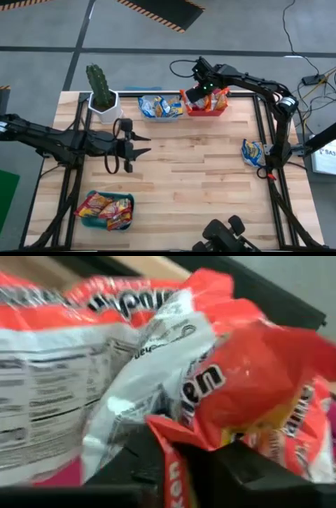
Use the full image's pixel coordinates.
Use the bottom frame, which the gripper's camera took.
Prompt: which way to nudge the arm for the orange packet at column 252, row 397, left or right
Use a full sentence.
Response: Aligning the TCP with the orange packet at column 252, row 397 requires a shift to the right.

